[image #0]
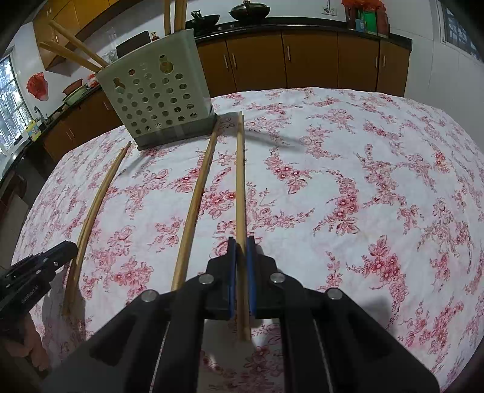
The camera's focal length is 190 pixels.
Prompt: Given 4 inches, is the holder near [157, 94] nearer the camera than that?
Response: no

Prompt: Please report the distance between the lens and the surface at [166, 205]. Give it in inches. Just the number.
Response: 6.7

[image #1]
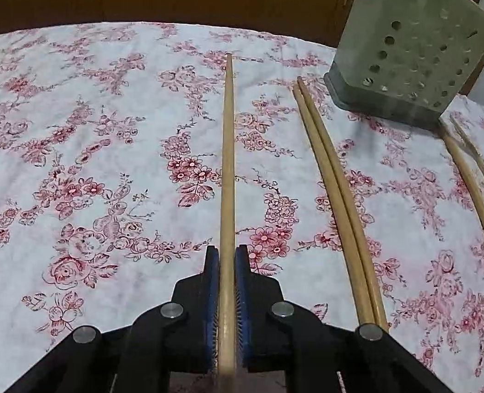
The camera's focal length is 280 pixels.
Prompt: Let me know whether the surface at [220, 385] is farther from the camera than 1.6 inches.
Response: yes

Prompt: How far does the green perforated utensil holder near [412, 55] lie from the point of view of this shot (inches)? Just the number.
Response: 7.2

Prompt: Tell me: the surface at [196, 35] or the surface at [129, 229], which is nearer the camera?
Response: surface at [129, 229]

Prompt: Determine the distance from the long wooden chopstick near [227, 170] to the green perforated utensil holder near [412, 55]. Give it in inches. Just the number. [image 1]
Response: 7.2

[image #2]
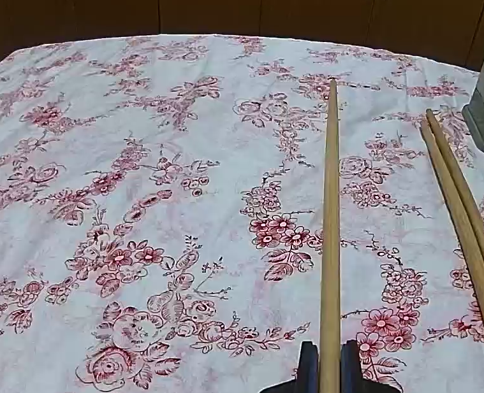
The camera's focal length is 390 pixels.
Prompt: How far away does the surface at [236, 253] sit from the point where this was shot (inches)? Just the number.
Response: 6.2

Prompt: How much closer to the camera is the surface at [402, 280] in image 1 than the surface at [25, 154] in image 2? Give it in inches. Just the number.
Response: 3.1

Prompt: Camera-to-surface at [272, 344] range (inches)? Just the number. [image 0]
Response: 3.4

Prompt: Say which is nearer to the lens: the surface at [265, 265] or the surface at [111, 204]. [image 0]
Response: surface at [265, 265]

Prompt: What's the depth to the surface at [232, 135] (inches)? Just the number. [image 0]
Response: 8.9

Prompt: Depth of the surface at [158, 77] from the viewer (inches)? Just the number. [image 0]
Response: 6.6

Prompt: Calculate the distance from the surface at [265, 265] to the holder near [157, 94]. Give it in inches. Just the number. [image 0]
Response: 8.7

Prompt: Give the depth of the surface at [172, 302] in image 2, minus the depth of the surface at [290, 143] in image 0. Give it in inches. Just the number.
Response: -2.2

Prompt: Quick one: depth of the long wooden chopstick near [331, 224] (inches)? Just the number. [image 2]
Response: 6.2

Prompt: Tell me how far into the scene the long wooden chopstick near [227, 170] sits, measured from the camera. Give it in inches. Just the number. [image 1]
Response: 6.2

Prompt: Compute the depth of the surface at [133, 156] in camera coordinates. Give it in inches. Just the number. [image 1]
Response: 6.3

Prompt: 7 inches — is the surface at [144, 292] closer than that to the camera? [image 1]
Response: yes

